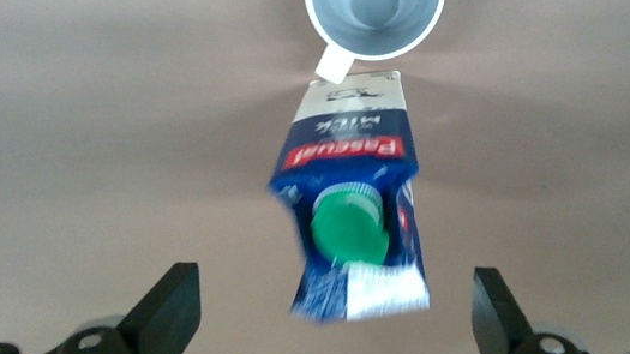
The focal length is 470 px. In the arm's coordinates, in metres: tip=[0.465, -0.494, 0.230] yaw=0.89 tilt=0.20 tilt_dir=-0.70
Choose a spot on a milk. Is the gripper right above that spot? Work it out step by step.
Milk: at (351, 209)
Where the gripper would land: (341, 240)
Offset right in the picture ≈ 0.004 m
Offset up in the picture ≈ 0.014 m
Picture right, in the arm's axes = (cos(yaw), sin(yaw)) = (cos(0.89), sin(0.89)) = (0.629, 0.777)
Picture up, in the arm's axes = (-sin(yaw), cos(yaw)) = (-0.777, 0.629)
Move = offset right × picture right + offset up × picture up = 0.004 × (0.629, 0.777) + 0.014 × (-0.777, 0.629) = (-0.008, 0.012) m
Target = tip + move = (0.465, -0.494) + (-0.008, 0.012) = (0.457, -0.482) m
Length of the move = √((-0.008)² + 0.012²) = 0.014 m
Lined up (within 0.02 m)? 0.014 < 0.02, so yes
